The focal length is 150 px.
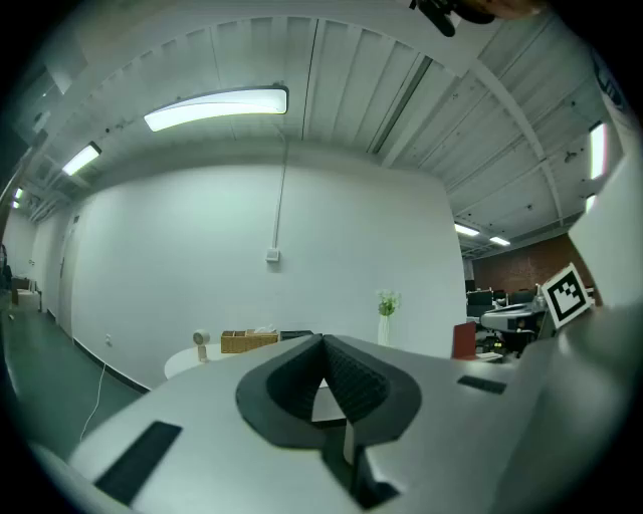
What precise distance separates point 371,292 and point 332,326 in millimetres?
393

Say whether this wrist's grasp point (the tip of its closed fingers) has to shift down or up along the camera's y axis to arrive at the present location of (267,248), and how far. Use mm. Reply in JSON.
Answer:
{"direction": "up", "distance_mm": 122}

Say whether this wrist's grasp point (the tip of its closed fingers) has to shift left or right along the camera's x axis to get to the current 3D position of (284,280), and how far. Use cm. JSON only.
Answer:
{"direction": "left", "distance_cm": 26.5}

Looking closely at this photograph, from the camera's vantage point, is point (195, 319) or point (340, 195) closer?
point (195, 319)

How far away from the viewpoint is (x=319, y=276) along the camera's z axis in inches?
42.74

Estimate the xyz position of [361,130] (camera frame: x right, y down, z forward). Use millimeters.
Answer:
(400, -1299, 1238)

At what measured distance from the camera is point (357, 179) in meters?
1.359

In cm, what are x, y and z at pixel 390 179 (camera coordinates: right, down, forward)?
(73.8, -85.2, 144.2)

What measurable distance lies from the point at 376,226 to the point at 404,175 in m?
0.875

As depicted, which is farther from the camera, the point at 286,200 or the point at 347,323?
the point at 286,200

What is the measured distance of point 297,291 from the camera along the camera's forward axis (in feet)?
3.398

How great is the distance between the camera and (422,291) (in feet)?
3.952

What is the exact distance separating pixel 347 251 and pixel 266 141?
143.1cm

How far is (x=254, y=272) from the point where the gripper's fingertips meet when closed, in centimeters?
102.8

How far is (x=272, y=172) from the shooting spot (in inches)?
48.48

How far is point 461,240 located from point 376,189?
2.774 metres

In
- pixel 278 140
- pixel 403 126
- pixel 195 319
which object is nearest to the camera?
pixel 195 319

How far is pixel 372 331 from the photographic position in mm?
1050

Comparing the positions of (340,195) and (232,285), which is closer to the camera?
(232,285)

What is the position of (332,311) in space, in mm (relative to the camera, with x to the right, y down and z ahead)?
(74, 381, 1040)

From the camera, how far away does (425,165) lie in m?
1.529

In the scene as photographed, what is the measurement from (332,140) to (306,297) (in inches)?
63.15

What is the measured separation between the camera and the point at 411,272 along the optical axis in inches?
48.15

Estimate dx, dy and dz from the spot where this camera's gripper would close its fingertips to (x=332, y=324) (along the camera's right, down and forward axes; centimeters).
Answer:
(6.6, 41.8, 90.9)

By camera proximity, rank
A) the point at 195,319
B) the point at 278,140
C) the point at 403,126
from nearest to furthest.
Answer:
the point at 195,319 → the point at 403,126 → the point at 278,140

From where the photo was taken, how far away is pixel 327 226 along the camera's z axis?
1.186m

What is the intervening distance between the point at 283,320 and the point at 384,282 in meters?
0.815
